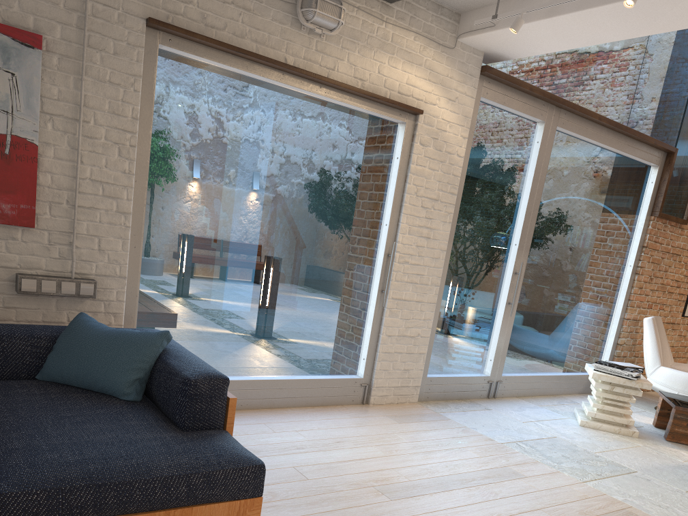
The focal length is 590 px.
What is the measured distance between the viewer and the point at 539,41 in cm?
456

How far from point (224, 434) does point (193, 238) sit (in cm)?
168

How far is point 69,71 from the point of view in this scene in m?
3.34

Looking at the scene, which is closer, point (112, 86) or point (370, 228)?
point (112, 86)

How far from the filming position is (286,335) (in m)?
4.37

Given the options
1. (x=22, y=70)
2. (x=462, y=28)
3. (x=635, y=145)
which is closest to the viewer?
(x=22, y=70)

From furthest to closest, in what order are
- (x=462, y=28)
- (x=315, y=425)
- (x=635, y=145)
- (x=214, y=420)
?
(x=635, y=145), (x=462, y=28), (x=315, y=425), (x=214, y=420)

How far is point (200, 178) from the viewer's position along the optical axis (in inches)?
153

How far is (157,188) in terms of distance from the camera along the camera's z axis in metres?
3.75

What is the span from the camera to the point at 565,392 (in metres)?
6.39

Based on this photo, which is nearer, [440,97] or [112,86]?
[112,86]

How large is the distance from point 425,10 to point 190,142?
1983mm

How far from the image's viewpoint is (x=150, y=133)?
3633 mm

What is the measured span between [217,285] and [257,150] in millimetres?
922

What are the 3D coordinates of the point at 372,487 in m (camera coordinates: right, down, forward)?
(0.16, 1.26, 3.14)

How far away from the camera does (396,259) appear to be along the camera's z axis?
4744 mm

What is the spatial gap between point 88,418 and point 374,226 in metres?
2.78

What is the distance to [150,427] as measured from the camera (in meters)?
2.44

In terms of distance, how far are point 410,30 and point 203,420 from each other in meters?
3.21

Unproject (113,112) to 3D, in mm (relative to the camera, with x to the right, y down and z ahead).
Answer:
(-1269, -782, 3477)

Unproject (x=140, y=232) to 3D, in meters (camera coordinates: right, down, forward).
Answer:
(-1.22, -0.14, 3.65)

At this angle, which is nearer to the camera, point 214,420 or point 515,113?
point 214,420

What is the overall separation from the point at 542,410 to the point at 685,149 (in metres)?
3.44
